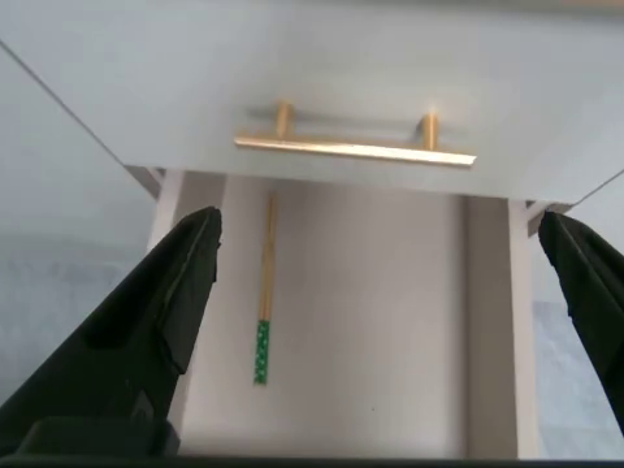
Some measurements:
the open drawer at column 368, row 337 vs the surface at column 129, row 26 nearer camera: the surface at column 129, row 26
the surface at column 83, row 142 camera depth: 33.1 cm
closer one (the surface at column 492, row 96, the surface at column 541, row 386): the surface at column 492, row 96
range the surface at column 129, row 26 to the open drawer at column 368, row 337: 39.8 cm
